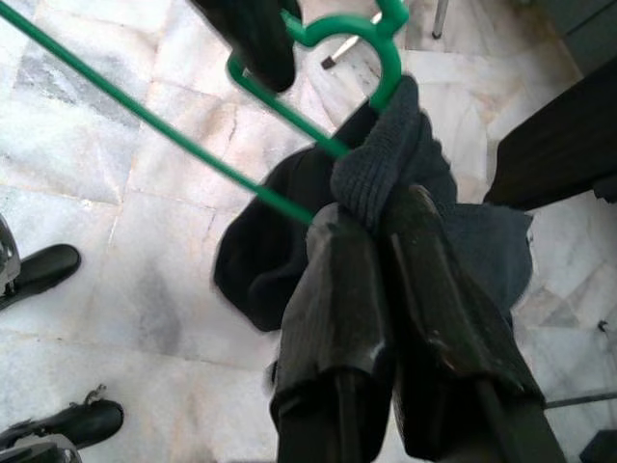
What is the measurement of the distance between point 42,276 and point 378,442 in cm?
79.5

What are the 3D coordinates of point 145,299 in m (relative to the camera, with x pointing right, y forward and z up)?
(-0.333, 0.785, -0.147)

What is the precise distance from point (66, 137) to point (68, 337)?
40.3 cm

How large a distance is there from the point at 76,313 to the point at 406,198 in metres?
0.825

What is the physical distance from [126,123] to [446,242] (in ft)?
3.041

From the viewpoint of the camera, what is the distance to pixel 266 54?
125 millimetres

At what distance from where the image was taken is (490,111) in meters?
1.254

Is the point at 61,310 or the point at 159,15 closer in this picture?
the point at 61,310

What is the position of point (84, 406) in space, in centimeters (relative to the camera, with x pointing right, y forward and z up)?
(-40.4, 69.4, -32.1)

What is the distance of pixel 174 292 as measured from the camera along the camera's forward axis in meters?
0.806

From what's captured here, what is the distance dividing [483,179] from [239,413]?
3.024ft

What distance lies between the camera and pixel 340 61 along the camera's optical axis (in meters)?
1.082

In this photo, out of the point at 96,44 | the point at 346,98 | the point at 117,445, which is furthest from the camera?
the point at 346,98

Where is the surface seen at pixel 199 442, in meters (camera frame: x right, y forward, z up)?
(-0.217, 0.758, -0.420)

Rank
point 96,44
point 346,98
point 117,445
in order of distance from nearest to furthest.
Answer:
point 117,445, point 96,44, point 346,98

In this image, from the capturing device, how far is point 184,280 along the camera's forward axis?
2.684 ft

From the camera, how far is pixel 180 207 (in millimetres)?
851

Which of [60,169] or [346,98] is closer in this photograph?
[60,169]

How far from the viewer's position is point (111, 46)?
2.907 feet

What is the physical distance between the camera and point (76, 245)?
76.9cm

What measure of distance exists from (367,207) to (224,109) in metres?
0.927

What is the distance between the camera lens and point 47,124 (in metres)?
0.796
